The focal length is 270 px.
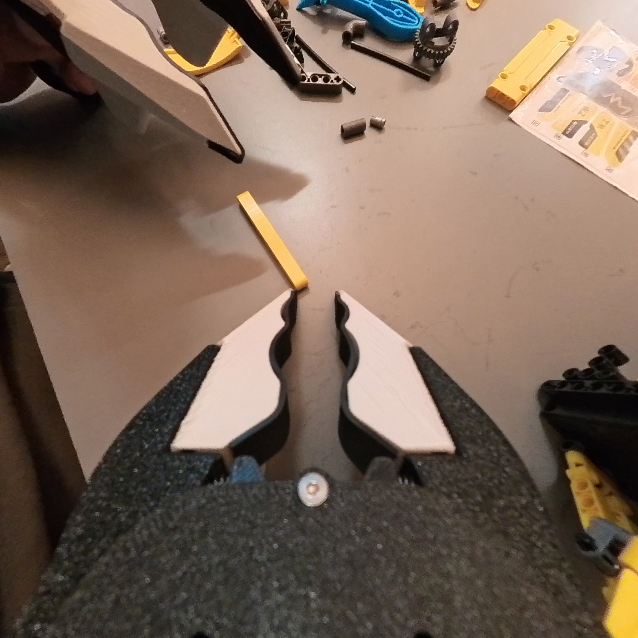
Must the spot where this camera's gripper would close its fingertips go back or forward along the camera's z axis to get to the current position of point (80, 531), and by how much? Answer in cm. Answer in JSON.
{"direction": "back", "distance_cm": 10.3}

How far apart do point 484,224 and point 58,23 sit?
0.211 meters

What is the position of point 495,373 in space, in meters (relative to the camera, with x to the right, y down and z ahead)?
(0.097, 0.030, 0.147)

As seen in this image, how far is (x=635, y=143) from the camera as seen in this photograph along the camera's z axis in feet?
0.607

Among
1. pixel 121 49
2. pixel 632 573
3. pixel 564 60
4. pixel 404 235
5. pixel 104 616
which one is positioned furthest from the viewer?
pixel 564 60

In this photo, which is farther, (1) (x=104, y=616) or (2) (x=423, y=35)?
(2) (x=423, y=35)

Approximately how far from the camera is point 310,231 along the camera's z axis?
166mm

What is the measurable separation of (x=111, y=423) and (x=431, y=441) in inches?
6.09

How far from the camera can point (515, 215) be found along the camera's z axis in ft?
0.560

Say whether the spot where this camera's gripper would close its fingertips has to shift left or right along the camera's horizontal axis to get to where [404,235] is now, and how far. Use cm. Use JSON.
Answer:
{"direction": "right", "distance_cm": 5.3}

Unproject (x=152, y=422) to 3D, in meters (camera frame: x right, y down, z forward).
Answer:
(-0.043, 0.027, 0.068)

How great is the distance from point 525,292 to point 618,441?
82 millimetres

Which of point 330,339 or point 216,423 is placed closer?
point 216,423

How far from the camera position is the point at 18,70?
0.149 metres

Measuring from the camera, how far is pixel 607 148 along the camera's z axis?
0.183 meters

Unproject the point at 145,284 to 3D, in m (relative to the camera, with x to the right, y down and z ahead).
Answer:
(-0.101, -0.020, 0.156)

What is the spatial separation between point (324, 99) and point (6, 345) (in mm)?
246

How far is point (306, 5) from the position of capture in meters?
0.206

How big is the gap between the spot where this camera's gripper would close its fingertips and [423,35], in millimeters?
196

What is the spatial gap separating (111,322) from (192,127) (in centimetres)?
11.1

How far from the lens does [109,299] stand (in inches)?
6.05

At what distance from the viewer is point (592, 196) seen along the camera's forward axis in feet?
0.572

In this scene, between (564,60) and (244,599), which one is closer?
(244,599)

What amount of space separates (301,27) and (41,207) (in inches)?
8.92

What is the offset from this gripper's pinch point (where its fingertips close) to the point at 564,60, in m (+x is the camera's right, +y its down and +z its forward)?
(0.185, -0.180, 0.049)

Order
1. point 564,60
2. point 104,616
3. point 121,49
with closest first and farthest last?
point 104,616, point 121,49, point 564,60

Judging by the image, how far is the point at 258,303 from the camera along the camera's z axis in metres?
0.155
